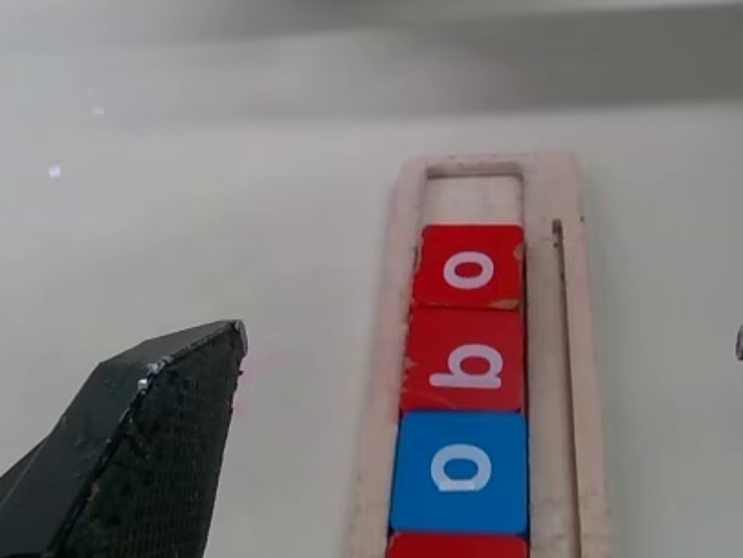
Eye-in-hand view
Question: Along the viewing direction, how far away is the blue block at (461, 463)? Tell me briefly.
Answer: Depth: 16.9 centimetres.

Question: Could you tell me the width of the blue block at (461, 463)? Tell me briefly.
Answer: Best guess: 3.1 centimetres.

